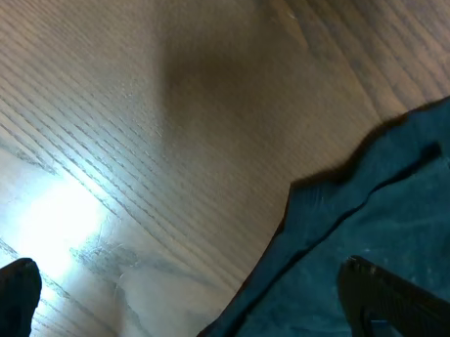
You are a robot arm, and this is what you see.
What is the depth gap between the gripper fingertips and the dark fabric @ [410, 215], along the approach direction only?
Options: 7.1 cm | 14.1 cm
14.1 cm
how much to nudge the hand left or right for the dark fabric
Options: right: 18.0 cm | left: 18.0 cm
right: 18.0 cm
